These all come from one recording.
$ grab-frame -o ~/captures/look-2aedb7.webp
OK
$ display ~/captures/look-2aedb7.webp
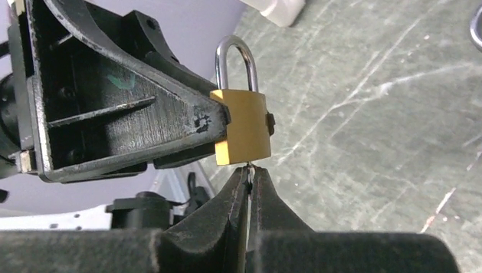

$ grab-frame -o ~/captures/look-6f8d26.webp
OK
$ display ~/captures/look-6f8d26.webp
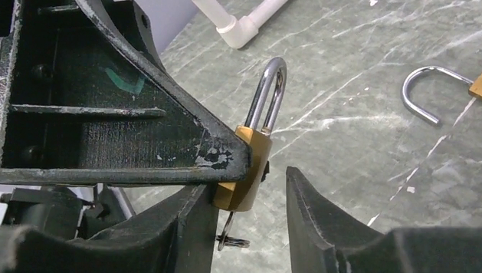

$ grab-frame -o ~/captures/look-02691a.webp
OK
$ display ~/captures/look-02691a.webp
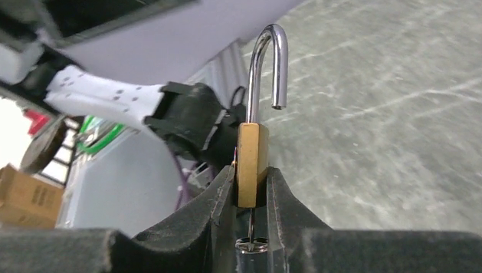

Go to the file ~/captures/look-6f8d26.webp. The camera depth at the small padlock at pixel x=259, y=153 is thirteen centimetres.
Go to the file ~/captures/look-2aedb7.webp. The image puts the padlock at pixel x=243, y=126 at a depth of fourteen centimetres.
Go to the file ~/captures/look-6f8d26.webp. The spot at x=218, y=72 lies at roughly fifty-three centimetres from the camera.
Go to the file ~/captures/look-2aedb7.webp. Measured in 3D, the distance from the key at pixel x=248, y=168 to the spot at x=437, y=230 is twenty centimetres.
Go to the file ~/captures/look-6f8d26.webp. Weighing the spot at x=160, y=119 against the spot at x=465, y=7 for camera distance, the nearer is the spot at x=160, y=119.
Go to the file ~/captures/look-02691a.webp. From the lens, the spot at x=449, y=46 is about thirty-seven centimetres away.
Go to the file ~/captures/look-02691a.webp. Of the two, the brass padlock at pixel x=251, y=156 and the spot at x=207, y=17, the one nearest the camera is the brass padlock at pixel x=251, y=156.
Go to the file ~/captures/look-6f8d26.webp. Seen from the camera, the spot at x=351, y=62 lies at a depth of forty centimetres.
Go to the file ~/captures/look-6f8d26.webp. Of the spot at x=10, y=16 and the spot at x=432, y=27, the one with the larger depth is the spot at x=432, y=27.
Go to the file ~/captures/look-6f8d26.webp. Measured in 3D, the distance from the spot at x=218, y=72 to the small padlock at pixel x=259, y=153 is forty-two centimetres.
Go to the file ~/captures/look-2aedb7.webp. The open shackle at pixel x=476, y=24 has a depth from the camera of twenty-six centimetres.
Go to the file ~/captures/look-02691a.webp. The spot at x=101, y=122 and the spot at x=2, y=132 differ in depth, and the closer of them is the spot at x=101, y=122.
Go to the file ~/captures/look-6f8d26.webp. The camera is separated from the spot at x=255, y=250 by thirty-six centimetres.
